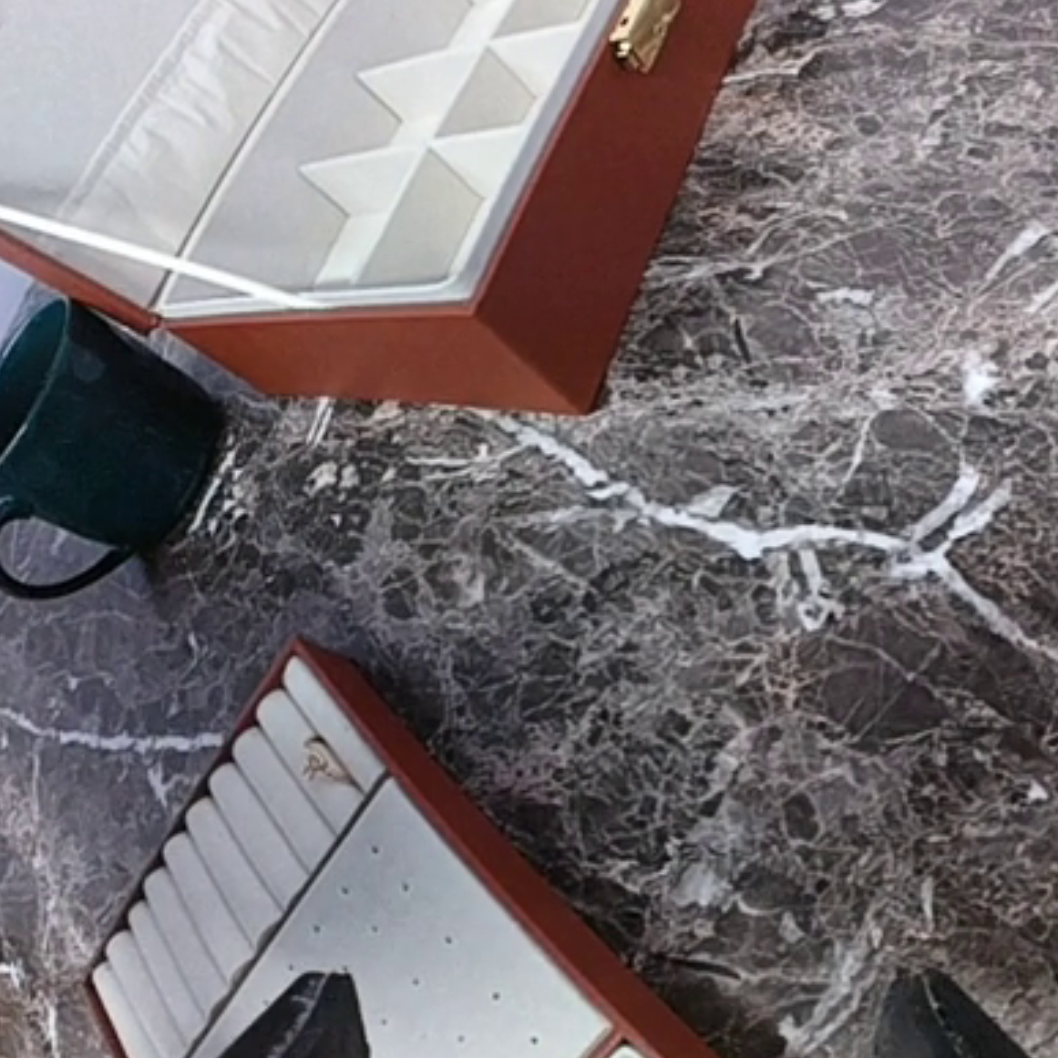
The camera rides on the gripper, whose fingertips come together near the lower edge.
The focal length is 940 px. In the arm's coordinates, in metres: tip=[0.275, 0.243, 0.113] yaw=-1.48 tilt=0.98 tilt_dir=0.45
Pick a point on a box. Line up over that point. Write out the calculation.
Box: pixel (482, 107)
Going straight down, the gripper lands at: (857, 990)
Error right in the picture ≈ -0.098 m
Error up in the picture ≈ 0.294 m
Picture right, in the arm's axes = (cos(yaw), sin(yaw)) = (cos(-1.48), sin(-1.48)) = (0.091, -0.996)
Picture up, in the arm's axes = (-sin(yaw), cos(yaw)) = (0.996, 0.091)
Move = error right × picture right + error up × picture up = -0.098 × (0.091, -0.996) + 0.294 × (0.996, 0.091) = (0.284, 0.124) m
Goal = tip + move = (0.275, 0.243) + (0.284, 0.124) = (0.559, 0.367) m
Length of the move = √(0.284² + 0.124²) = 0.310 m
Lined up before moving (within 0.02 m)? 0.310 ≥ 0.02, so no
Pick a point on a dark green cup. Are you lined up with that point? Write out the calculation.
Dark green cup: pixel (91, 436)
Going straight down, the gripper lands at: (857, 990)
Error right in the picture ≈ -0.252 m
Error up in the picture ≈ 0.183 m
Picture right, in the arm's axes = (cos(yaw), sin(yaw)) = (cos(-1.48), sin(-1.48)) = (0.091, -0.996)
Picture up, in the arm's axes = (-sin(yaw), cos(yaw)) = (0.996, 0.091)
Move = error right × picture right + error up × picture up = -0.252 × (0.091, -0.996) + 0.183 × (0.996, 0.091) = (0.159, 0.268) m
Goal = tip + move = (0.275, 0.243) + (0.159, 0.268) = (0.434, 0.511) m
Length of the move = √(0.159² + 0.268²) = 0.312 m
Lined up (within 0.02 m)? 0.312 ≥ 0.02, so no
